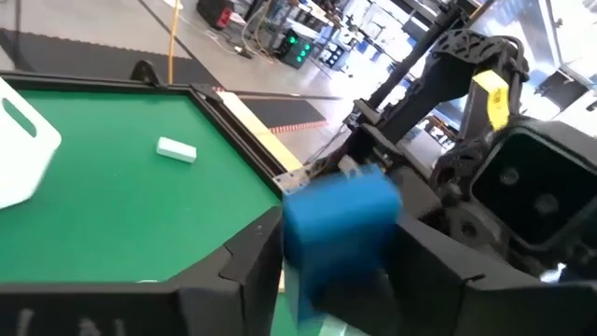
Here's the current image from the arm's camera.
- camera-to-blue block @ (340, 227) distance: 0.08 m
